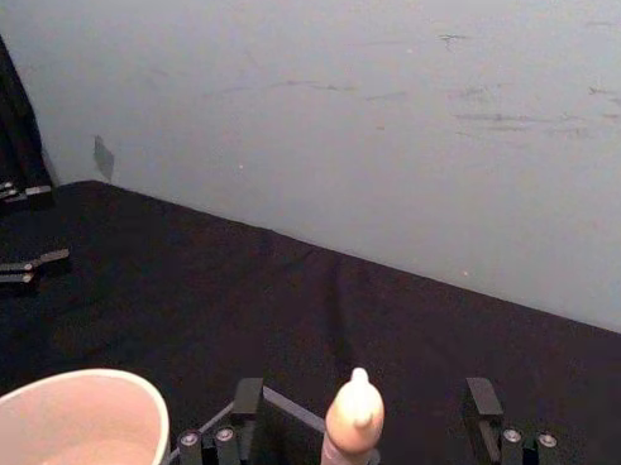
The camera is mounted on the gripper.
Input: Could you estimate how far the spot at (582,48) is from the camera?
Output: Estimated at 31.5 centimeters.
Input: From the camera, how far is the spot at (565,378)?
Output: Close to 33.5 centimeters.
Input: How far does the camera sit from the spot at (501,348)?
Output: Estimated at 37.1 centimeters.
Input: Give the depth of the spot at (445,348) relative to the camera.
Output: 38.1 centimeters, roughly.
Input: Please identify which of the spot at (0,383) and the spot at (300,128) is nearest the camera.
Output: The spot at (0,383) is nearer the lens.
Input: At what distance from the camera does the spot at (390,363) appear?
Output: It's 37.7 centimeters away.
